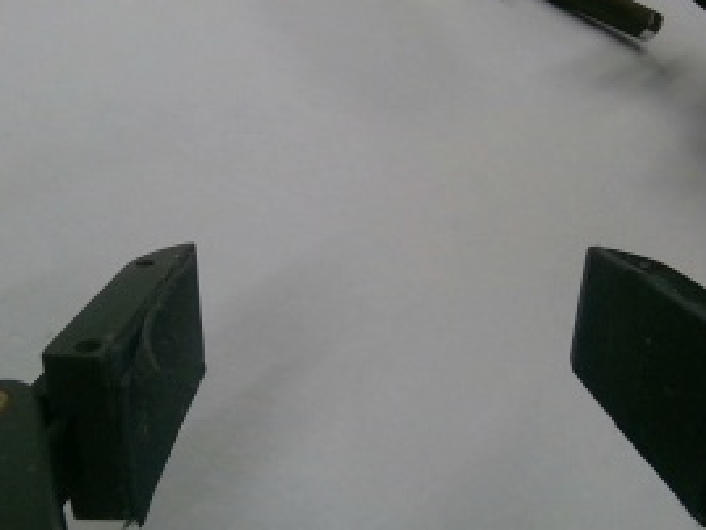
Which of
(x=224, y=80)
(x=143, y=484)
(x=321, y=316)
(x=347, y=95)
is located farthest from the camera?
(x=347, y=95)

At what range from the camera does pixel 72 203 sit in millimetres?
161

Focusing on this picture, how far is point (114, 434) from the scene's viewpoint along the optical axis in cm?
6.7

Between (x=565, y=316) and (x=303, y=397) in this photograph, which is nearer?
(x=303, y=397)

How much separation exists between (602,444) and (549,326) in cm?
4.5

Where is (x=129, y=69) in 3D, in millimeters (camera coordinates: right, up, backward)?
(-79, 69, -199)

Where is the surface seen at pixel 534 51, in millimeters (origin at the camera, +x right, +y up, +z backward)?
(105, 125, -338)

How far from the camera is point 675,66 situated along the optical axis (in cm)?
41.0

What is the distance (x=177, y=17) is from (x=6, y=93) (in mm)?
79

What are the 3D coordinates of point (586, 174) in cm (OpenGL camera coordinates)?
(11.5, 4.5, -28.7)

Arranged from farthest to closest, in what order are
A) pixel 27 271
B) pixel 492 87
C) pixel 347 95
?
1. pixel 492 87
2. pixel 347 95
3. pixel 27 271

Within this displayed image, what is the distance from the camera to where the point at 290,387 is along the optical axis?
158 mm

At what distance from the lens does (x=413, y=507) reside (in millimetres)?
154

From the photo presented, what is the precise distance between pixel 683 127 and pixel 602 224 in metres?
0.146

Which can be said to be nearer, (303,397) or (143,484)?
(143,484)

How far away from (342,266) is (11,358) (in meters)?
0.100

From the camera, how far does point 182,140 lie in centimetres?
19.1

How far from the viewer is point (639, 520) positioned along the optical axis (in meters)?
0.184

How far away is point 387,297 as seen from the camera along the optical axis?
0.191 meters

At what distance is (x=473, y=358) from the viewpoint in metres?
0.192

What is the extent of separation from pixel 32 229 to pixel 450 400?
0.131 meters

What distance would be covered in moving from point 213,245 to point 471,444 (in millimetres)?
99

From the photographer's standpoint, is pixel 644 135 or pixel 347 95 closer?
pixel 347 95
